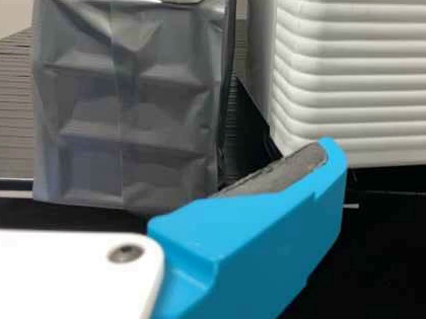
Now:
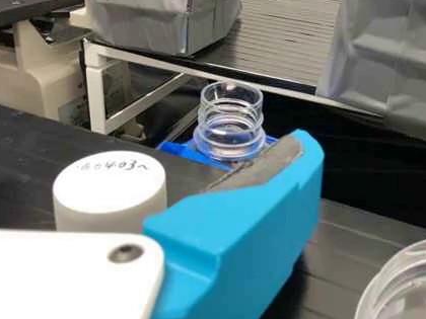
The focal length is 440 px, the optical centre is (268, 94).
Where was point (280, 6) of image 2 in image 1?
hidden
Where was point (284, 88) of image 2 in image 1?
[7, 190]
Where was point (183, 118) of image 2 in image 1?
out of view
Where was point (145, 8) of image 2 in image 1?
out of view
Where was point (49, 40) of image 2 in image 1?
out of view
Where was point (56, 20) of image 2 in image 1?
out of view
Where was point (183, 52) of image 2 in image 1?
out of view
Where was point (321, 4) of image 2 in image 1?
hidden
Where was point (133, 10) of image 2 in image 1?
out of view
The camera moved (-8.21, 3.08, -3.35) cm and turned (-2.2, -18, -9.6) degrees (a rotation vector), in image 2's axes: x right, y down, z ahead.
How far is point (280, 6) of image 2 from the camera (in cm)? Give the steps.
Same point in image 1: hidden, so can't triangulate
Depth ≈ 56.2 cm
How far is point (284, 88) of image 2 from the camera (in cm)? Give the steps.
Same point in image 1: (7, 190)
Lens distortion: too large to triangulate
Depth ≈ 33.1 cm
